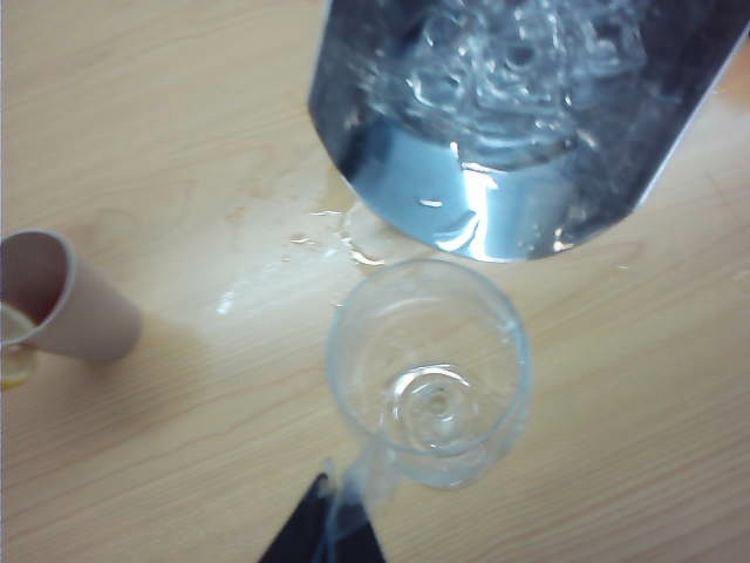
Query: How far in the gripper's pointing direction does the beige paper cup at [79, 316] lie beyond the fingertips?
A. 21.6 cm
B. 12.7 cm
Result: A
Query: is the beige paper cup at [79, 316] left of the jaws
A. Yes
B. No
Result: A
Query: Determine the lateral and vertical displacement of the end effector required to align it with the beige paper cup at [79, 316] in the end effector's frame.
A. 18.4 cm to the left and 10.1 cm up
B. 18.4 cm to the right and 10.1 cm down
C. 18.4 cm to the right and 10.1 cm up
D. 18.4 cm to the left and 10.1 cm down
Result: D
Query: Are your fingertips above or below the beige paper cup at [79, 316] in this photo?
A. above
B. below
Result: B
